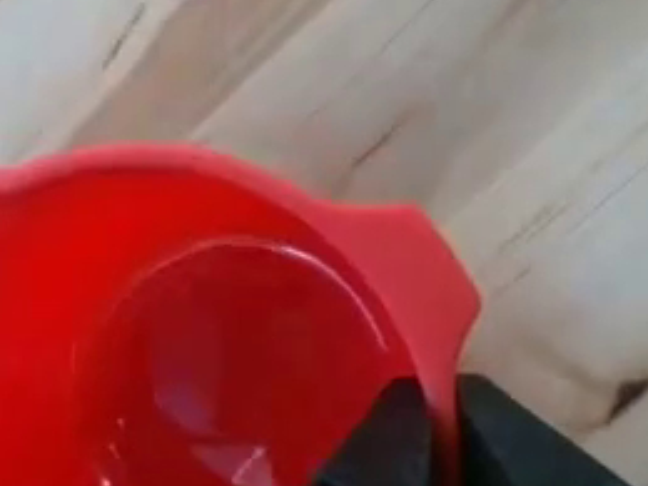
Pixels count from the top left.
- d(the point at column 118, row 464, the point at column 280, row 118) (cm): 6.7
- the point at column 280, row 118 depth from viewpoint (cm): 14.9
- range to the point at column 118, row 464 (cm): 13.7
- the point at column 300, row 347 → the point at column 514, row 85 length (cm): 5.9
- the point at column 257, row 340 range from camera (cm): 13.7
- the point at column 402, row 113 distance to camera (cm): 14.6
